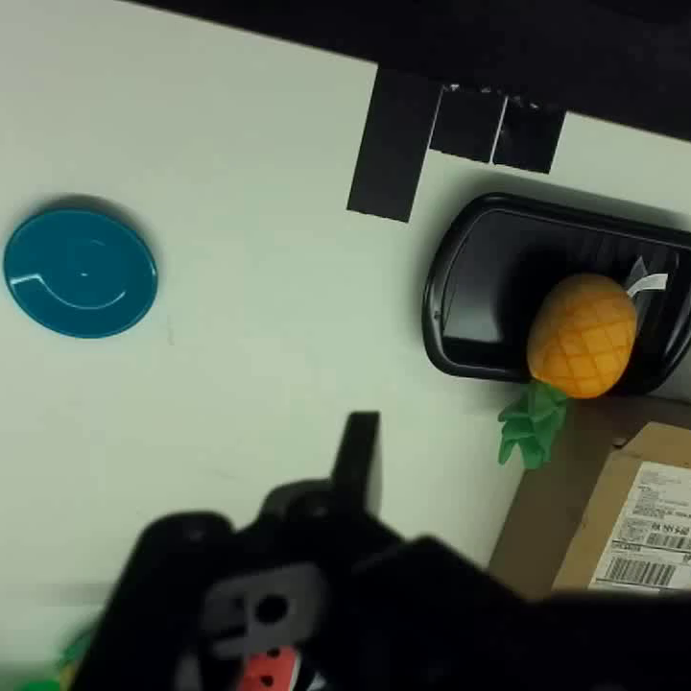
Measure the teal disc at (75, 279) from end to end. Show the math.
Actual span ≈ 9.8 cm
Edge pixels: (47, 328), (113, 215)
Span in the image = √((113 − 47)² + (328 − 215)²) = 131 px
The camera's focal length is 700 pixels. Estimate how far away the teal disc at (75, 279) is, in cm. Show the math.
Depth = focal length × actual span ÷ span in the image = 700 × 9.8 ÷ 131 = 52.4 cm
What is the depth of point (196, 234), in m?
0.518
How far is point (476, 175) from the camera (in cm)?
55.1
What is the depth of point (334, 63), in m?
0.492
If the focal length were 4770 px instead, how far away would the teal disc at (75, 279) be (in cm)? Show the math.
Depth = focal length × actual span ÷ span in the image = 4770 × 9.8 ÷ 131 = 356.8 cm
